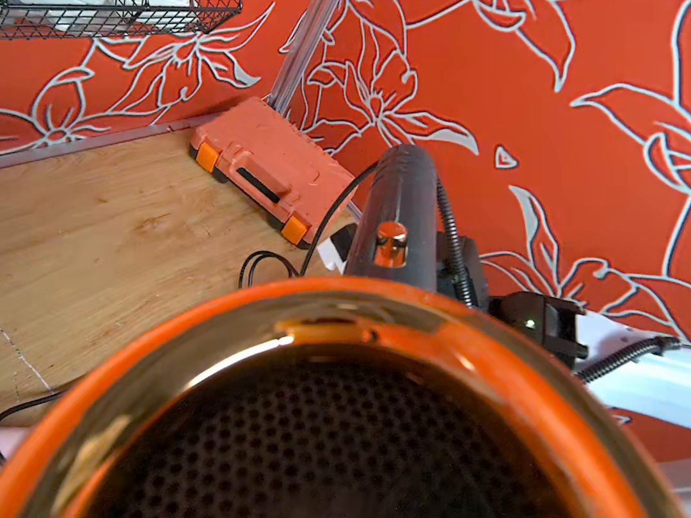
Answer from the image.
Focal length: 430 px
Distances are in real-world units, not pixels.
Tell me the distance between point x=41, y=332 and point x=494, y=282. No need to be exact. 71 cm.
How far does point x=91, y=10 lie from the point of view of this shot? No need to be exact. 33 cm.
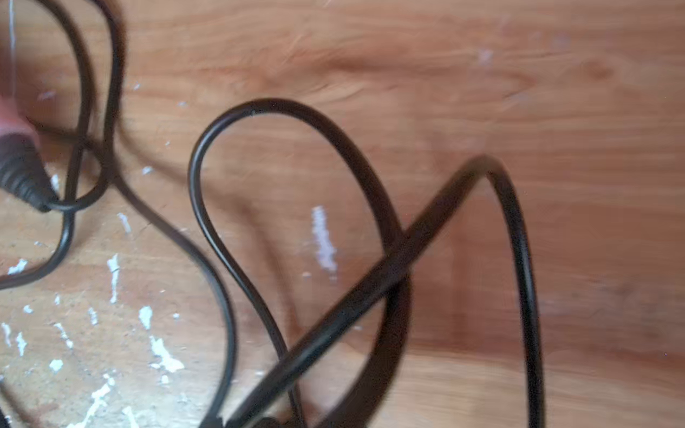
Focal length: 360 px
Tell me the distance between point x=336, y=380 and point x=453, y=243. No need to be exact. 8 cm.
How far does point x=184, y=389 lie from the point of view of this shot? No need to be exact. 16 cm.
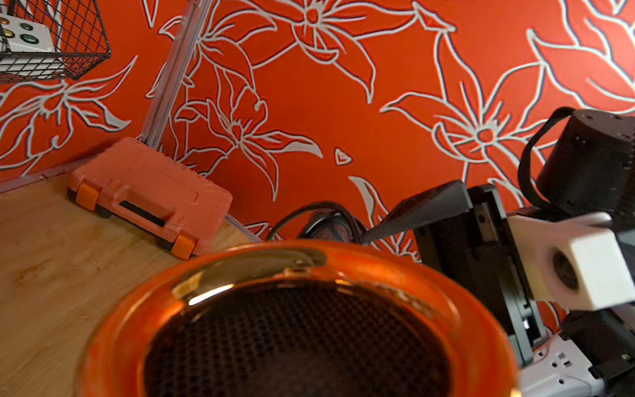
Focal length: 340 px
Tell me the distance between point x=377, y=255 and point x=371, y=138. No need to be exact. 65 cm.
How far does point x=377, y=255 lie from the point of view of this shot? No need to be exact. 10 cm.
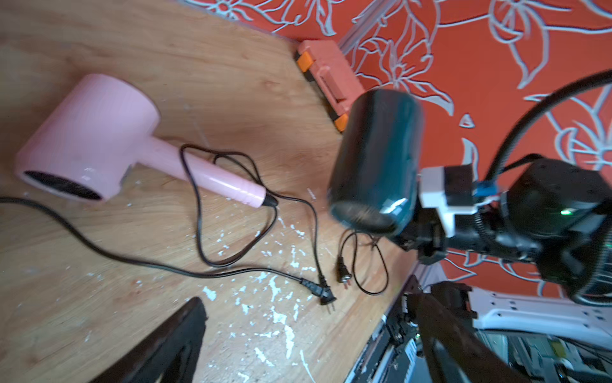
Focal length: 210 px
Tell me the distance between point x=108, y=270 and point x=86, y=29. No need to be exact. 30 cm.
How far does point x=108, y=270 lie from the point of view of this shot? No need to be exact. 23 cm.
